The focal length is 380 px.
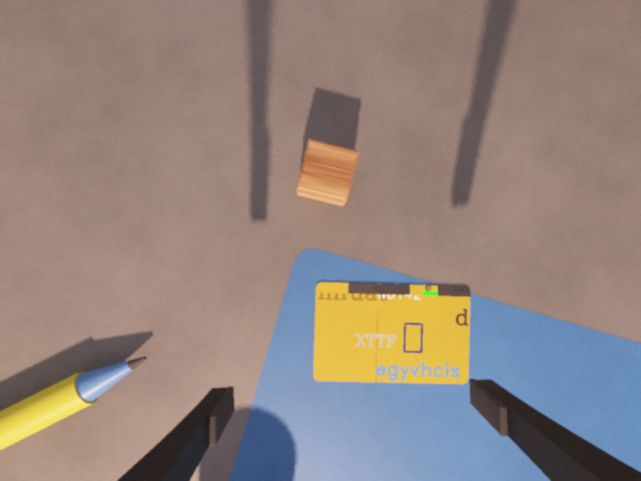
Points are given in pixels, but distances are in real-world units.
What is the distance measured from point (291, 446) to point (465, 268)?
0.449 ft

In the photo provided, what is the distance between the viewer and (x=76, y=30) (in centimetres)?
21.0

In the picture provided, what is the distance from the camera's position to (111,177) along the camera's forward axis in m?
0.209

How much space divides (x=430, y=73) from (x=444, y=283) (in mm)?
118

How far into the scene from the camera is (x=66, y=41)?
20.9 centimetres

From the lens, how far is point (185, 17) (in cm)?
21.2

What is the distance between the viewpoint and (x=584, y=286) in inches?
8.53

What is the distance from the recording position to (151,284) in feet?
0.685

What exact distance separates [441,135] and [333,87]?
0.217 ft

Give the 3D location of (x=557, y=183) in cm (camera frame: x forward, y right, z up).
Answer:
(21.7, 13.4, 3.2)

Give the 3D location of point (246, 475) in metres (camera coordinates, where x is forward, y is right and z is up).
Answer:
(0.209, -0.040, -0.128)

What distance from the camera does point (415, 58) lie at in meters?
0.216

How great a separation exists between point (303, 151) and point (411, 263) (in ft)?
0.281

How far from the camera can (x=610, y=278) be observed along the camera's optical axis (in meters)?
0.217
